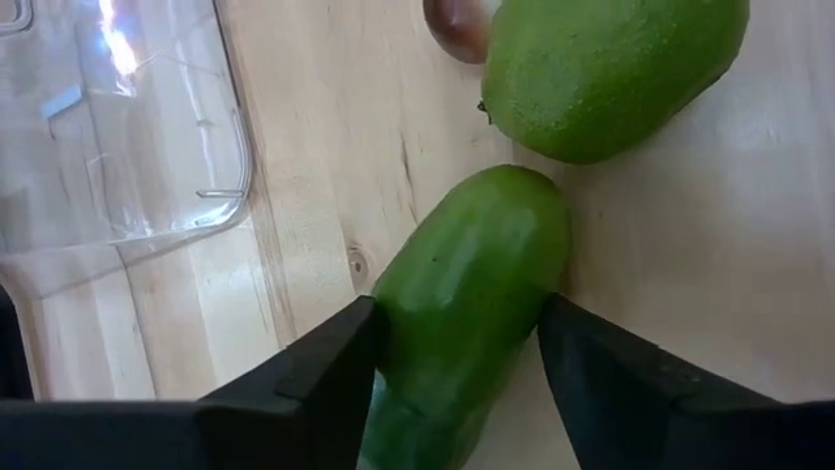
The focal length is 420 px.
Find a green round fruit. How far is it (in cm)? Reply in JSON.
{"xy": [607, 65], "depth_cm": 7.6}
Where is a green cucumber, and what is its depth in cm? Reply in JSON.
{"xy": [471, 287], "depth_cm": 9.7}
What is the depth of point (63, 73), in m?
0.223
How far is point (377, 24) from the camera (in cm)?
14.0
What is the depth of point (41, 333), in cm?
26.3
